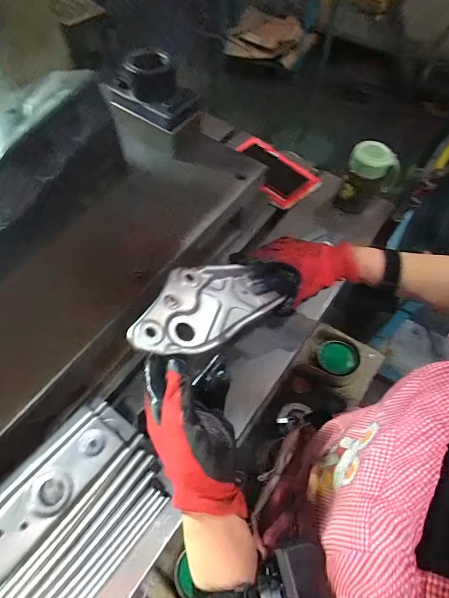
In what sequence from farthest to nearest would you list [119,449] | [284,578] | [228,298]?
[228,298] > [119,449] > [284,578]

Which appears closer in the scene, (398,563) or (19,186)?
(398,563)

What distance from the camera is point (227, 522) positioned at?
29.3 cm

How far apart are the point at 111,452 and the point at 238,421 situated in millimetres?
192

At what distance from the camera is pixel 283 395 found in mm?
663

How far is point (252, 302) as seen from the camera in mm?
484

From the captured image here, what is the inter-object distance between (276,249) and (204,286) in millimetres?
117

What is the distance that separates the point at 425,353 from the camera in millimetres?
1416

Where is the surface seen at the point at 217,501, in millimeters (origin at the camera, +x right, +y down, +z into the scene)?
(-5, 165, 284)

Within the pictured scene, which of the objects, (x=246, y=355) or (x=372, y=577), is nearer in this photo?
(x=372, y=577)

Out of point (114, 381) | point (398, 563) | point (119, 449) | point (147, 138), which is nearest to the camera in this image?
point (398, 563)

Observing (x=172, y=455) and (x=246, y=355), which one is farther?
(x=246, y=355)

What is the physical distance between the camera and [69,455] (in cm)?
38.1

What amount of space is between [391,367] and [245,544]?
51.47 inches

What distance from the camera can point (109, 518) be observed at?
1.297ft

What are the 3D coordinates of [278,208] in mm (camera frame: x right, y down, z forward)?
(110, -186, 712)

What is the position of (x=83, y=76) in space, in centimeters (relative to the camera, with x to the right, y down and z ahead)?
(-17.6, -27.8, 43.5)

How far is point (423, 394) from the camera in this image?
27.7 centimetres

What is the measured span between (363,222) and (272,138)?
67.5cm

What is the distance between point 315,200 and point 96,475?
611mm

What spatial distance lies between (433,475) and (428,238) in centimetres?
91.4

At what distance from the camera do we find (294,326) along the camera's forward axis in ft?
1.906

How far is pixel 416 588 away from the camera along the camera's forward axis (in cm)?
18.9
